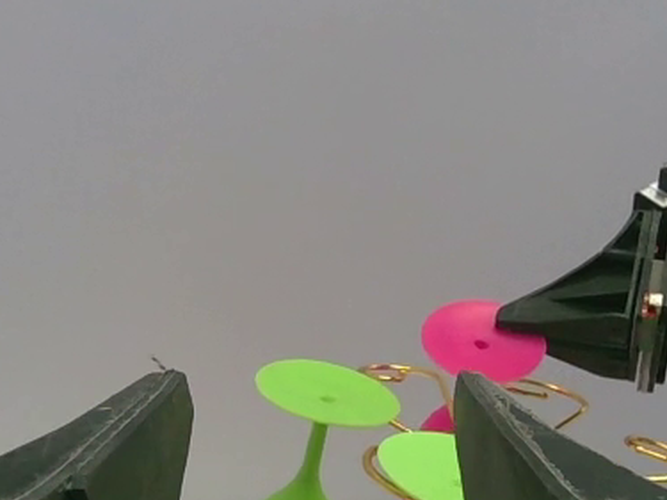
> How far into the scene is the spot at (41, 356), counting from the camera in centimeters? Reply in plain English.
Its depth is about 68.0 centimeters.
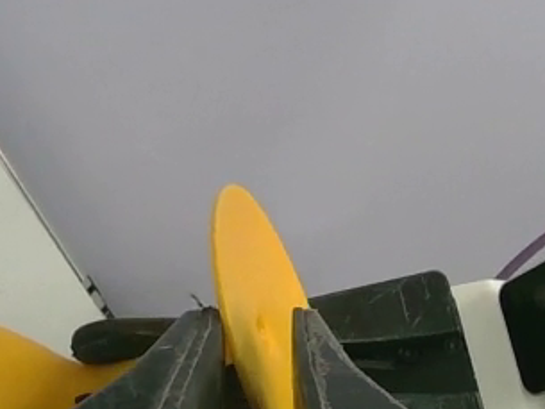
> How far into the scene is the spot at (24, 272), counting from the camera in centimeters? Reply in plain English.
Its depth is about 72.4 centimeters.
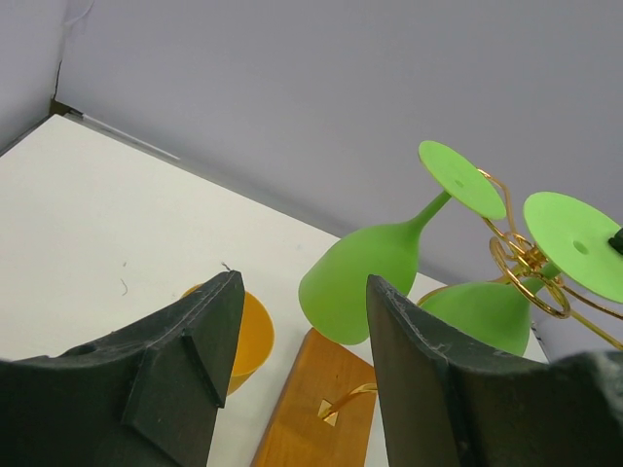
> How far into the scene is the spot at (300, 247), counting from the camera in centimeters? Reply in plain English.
Its depth is about 68.1 centimeters.
